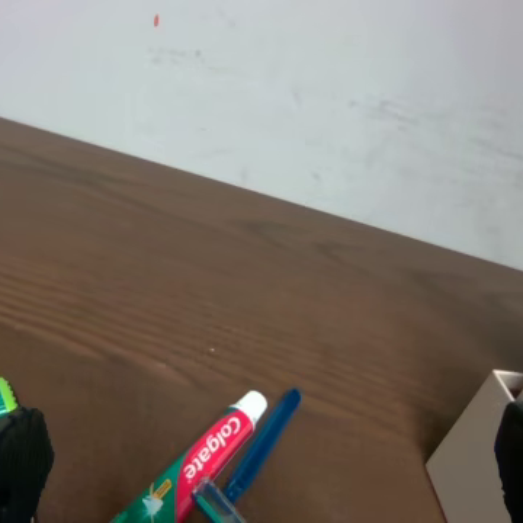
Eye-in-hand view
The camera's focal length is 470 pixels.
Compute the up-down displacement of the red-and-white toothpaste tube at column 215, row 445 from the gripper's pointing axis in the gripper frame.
down by 136 millimetres
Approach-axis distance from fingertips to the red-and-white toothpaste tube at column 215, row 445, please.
122 millimetres
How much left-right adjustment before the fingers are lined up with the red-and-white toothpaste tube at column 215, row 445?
left by 25 millimetres
